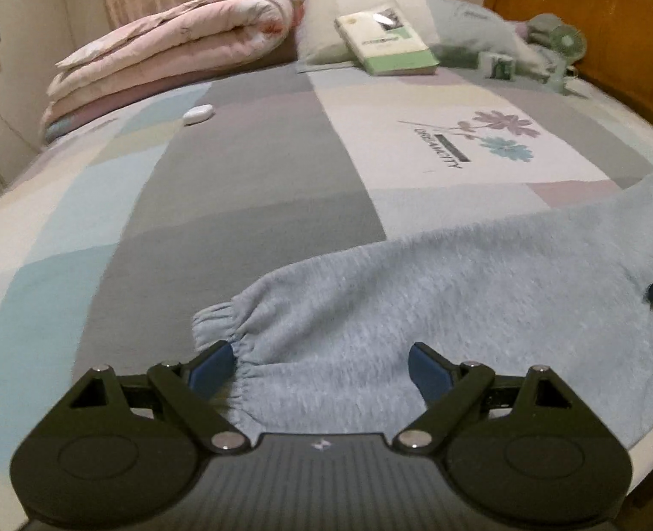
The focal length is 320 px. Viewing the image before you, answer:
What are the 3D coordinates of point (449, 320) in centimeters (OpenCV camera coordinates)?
(7.0, 3.0, 16.8)

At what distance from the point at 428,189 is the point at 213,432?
0.848 ft

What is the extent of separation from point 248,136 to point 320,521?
0.419m

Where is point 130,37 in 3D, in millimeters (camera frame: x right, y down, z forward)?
(-562, -662, 604)

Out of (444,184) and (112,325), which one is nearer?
(112,325)

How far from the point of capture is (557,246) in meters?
0.200

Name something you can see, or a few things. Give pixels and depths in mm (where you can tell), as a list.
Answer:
- patchwork bedsheet [248, 188]: 289 mm
- little fan [564, 39]
- book [385, 39]: 597 mm
- folded pink quilt [167, 47]: 655 mm
- elastic cuff [216, 323]: 163 mm

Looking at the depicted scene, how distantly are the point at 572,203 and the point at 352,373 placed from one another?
0.284 meters

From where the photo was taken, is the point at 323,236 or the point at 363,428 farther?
the point at 323,236

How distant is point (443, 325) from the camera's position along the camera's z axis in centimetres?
16.7

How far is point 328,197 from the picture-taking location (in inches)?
10.44

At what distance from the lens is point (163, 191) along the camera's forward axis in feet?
1.019

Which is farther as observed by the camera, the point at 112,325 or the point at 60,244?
the point at 60,244

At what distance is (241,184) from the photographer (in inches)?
11.69

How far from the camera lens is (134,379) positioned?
89 mm

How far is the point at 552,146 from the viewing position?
13.43 inches

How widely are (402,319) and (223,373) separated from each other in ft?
0.320

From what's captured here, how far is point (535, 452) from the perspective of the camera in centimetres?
4.5
